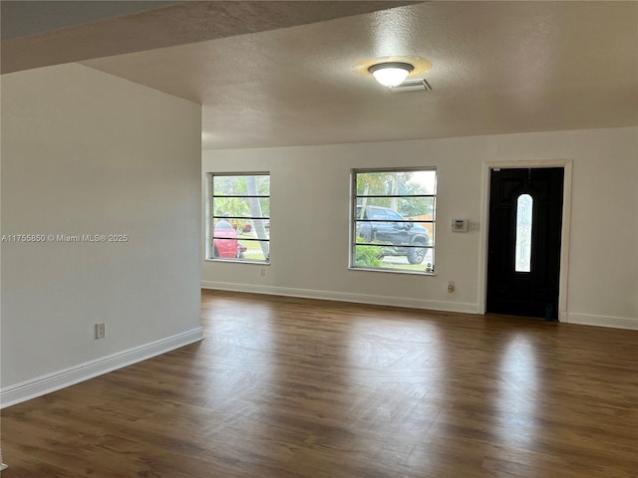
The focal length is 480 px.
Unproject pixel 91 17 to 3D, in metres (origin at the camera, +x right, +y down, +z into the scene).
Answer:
(-0.76, -0.74, 1.60)

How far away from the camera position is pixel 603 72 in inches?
133

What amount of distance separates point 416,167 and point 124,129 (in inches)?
157

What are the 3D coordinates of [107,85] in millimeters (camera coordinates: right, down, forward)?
(-1633, -1187, 3689)

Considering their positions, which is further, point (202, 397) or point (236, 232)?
point (236, 232)

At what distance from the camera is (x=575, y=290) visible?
19.1ft

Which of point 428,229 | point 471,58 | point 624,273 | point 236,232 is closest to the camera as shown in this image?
point 471,58

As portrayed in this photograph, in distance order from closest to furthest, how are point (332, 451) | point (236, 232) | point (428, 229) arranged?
point (332, 451) → point (428, 229) → point (236, 232)

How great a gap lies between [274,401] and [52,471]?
1.36 meters

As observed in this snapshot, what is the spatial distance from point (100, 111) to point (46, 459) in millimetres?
2426

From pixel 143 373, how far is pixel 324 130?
11.7 feet

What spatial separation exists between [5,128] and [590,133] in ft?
19.2

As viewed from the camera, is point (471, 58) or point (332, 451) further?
point (471, 58)

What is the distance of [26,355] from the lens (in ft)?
10.4

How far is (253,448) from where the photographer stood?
8.57ft

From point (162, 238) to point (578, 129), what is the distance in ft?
15.9

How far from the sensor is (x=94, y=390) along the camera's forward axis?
11.2ft

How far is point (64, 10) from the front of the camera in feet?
5.49

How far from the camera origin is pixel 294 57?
125 inches

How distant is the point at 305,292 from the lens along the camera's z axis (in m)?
7.37

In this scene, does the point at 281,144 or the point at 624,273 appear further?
the point at 281,144

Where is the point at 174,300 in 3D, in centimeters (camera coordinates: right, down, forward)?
(-134, 57, 445)

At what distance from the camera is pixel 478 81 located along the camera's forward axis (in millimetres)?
3662
